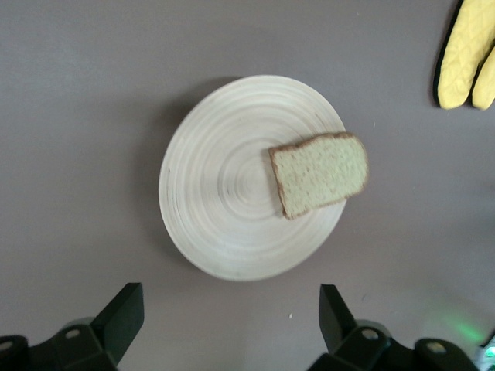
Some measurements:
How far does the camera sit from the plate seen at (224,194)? 446 millimeters.
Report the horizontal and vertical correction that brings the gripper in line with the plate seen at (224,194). Left by 28 millimeters; up by 29 millimeters.
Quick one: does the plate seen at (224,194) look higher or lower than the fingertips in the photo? Higher.
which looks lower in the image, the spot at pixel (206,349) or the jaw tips The spot at pixel (206,349).
